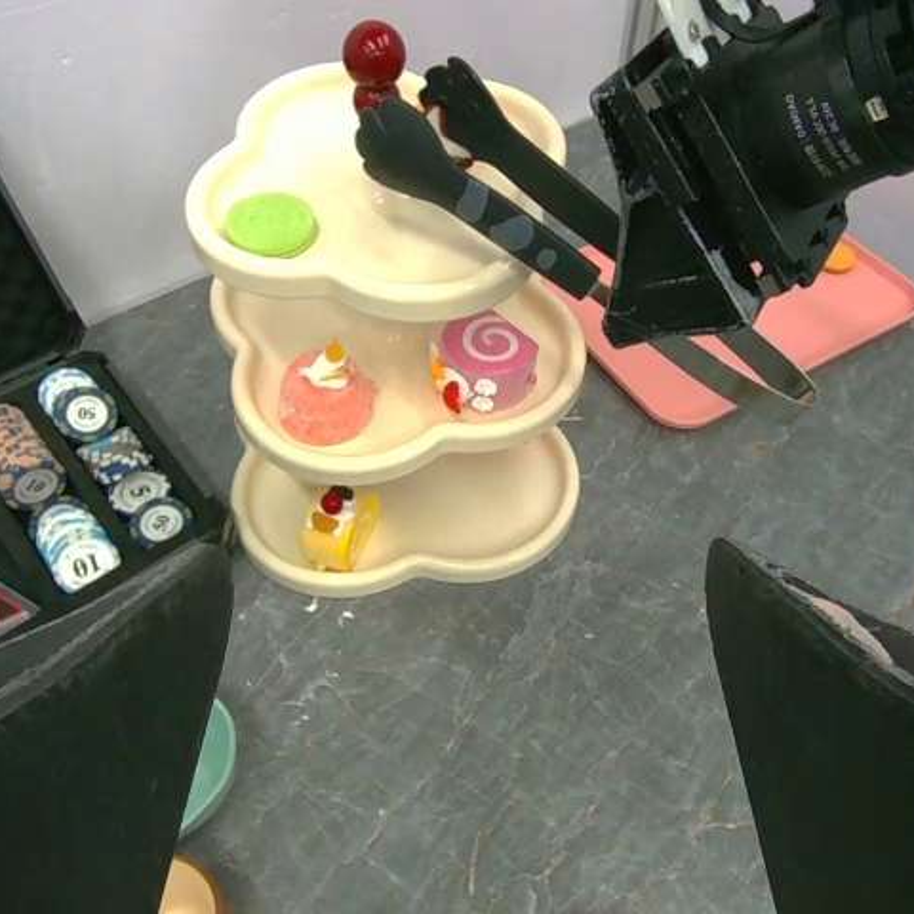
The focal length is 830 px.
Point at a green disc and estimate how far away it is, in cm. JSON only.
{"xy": [269, 227], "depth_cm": 40.4}
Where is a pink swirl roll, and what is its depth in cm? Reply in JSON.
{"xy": [488, 353], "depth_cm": 47.4}
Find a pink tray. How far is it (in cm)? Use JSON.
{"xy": [834, 315], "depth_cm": 72.9}
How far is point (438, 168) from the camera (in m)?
0.348
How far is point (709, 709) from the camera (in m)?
0.509
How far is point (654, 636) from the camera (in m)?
0.537
